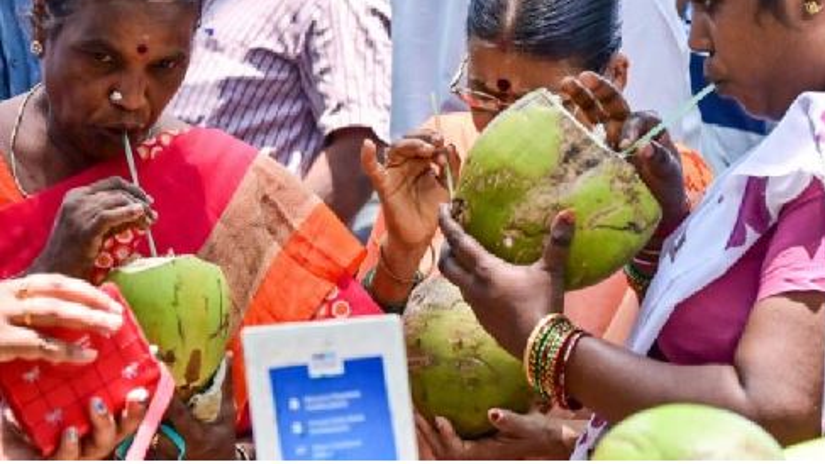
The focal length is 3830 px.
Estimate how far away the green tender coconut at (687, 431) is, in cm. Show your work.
Edges: (593, 449), (781, 448)
Physical span ≈ 17.7 cm
Apparent span = √((781 − 593)² + (449 − 448)²) = 188 px
Distance = focal length × physical span ÷ apparent span = 3830 × 17.7 ÷ 188 = 360.6 cm
